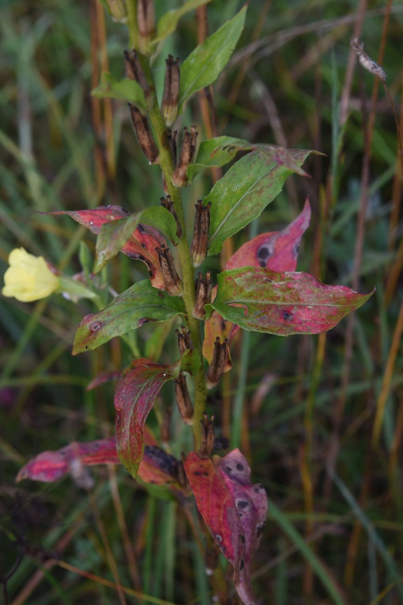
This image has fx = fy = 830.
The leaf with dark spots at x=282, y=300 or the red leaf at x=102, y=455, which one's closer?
The leaf with dark spots
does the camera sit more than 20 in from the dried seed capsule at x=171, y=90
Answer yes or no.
No
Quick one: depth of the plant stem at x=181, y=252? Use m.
Approximately 0.305 m
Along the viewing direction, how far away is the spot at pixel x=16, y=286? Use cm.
Approximately 32.6 cm
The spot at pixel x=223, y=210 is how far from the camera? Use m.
Approximately 0.313 m
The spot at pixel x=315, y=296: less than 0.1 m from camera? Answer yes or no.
No
